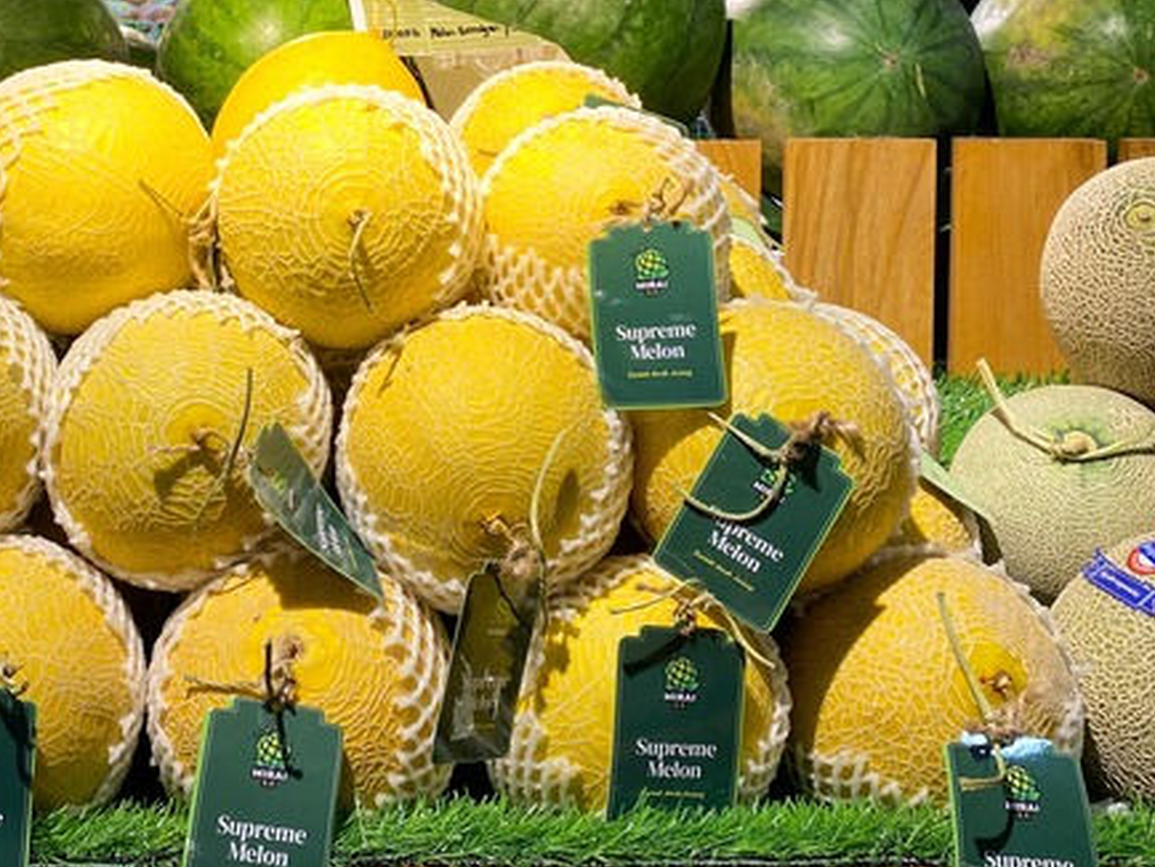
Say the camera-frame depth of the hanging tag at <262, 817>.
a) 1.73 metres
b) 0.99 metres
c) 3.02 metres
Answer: b)
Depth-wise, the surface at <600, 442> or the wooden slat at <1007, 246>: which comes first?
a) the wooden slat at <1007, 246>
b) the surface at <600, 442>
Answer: b)
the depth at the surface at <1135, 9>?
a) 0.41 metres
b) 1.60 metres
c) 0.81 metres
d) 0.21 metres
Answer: b)
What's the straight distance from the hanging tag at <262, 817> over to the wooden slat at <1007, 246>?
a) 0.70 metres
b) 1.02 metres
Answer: a)
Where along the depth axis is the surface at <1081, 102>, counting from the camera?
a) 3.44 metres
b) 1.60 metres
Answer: b)
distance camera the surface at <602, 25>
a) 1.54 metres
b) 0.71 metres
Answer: a)
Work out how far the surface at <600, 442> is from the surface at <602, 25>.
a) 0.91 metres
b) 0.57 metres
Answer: b)
